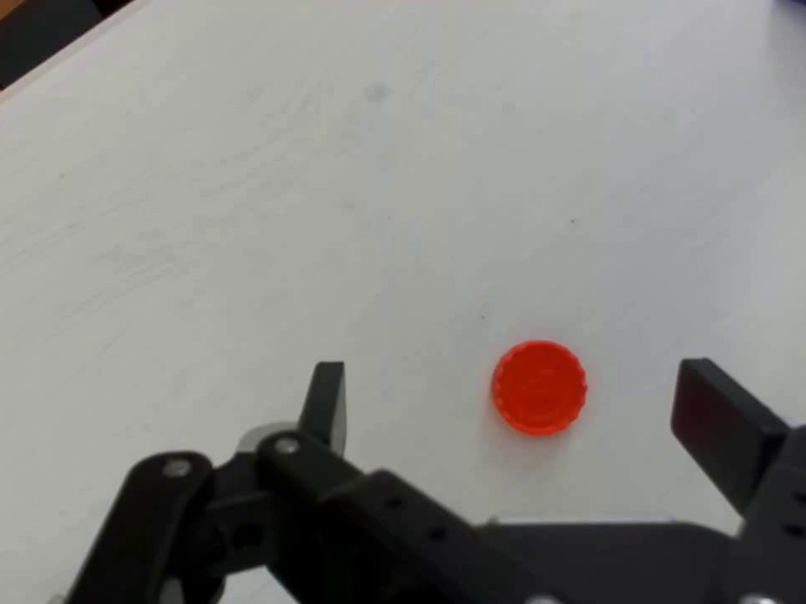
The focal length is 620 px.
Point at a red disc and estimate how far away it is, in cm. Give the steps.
Location: (538, 378)
Endpoints: (530, 434), (547, 341)
Span in the image = sqrt((547 - 530)^2 + (434 - 341)^2) = 95 px
Real span: about 3.2 cm
Depth = focal length * real span / span in the image = 620 * 3.2 / 95 = 20.9 cm
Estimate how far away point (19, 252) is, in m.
0.188
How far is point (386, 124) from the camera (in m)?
0.200
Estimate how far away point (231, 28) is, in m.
0.193
